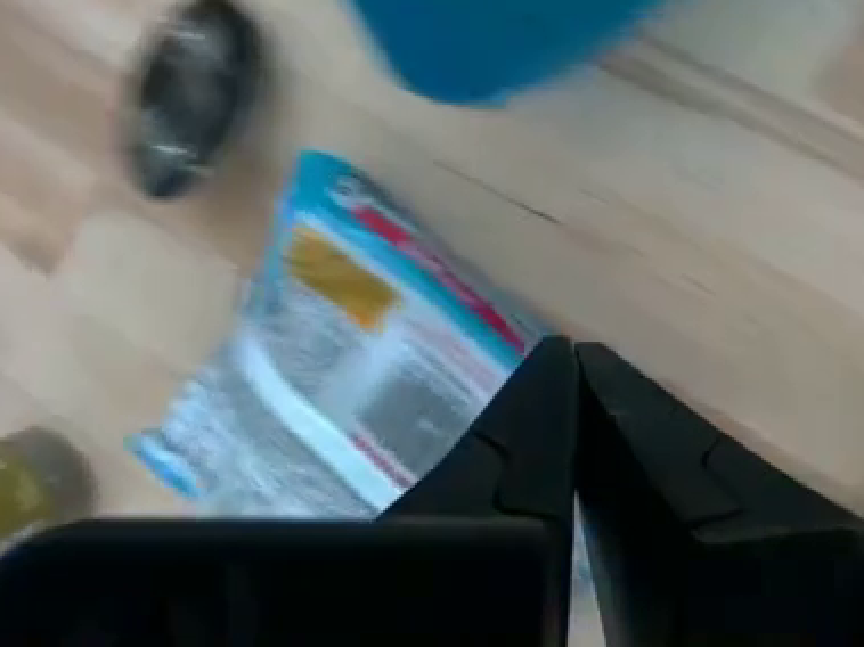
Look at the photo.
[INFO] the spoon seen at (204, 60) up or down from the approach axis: up
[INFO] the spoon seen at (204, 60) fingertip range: 16.7 cm
